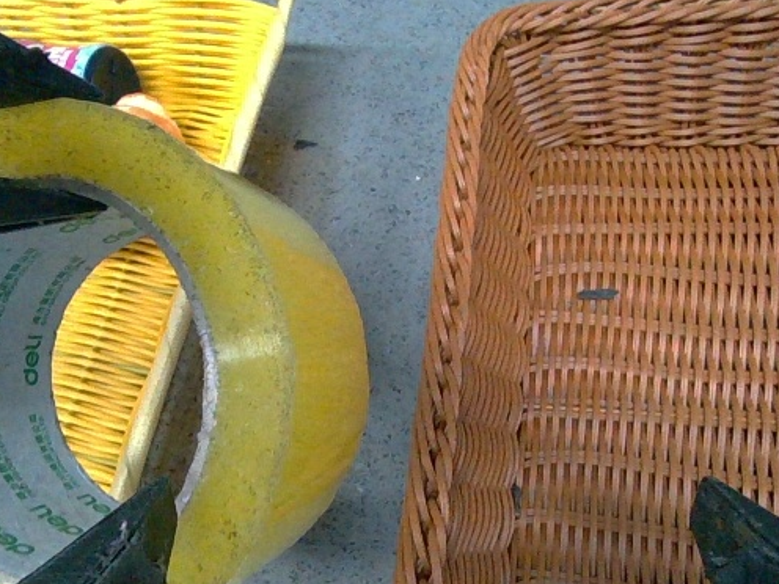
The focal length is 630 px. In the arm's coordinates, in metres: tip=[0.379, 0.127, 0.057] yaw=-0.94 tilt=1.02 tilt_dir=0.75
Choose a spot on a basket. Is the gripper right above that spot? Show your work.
Basket: at (650, 325)
Spot straight below the gripper: (457, 582)
Error right in the picture ≈ 0.082 m
Error up in the picture ≈ 0.104 m
Picture right, in the arm's axes = (cos(yaw), sin(yaw)) = (cos(-0.94), sin(-0.94)) = (0.590, -0.808)
Picture up, in the arm's axes = (-sin(yaw), cos(yaw)) = (0.808, 0.590)
Move = error right × picture right + error up × picture up = 0.082 × (0.590, -0.808) + 0.104 × (0.808, 0.590) = (0.132, -0.005) m
Goal = tip + move = (0.379, 0.127) + (0.132, -0.005) = (0.511, 0.122) m
Length of the move = √(0.132² + (-0.005)²) = 0.132 m
Lined up (within 0.02 m)? 0.132 ≥ 0.02, so no
